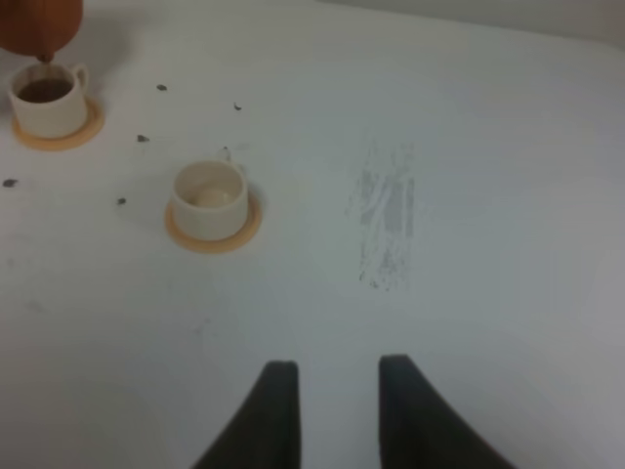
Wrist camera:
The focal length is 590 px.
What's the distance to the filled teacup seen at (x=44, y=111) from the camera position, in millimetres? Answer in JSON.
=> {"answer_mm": 478}
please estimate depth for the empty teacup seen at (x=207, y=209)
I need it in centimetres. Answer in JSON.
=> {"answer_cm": 42.3}
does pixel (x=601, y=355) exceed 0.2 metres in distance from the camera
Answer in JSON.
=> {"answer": true}
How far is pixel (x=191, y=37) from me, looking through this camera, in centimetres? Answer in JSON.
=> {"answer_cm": 62.9}
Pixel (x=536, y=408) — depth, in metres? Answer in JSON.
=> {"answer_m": 0.113}
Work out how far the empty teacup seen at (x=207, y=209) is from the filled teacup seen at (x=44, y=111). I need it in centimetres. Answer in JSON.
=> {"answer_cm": 16.9}
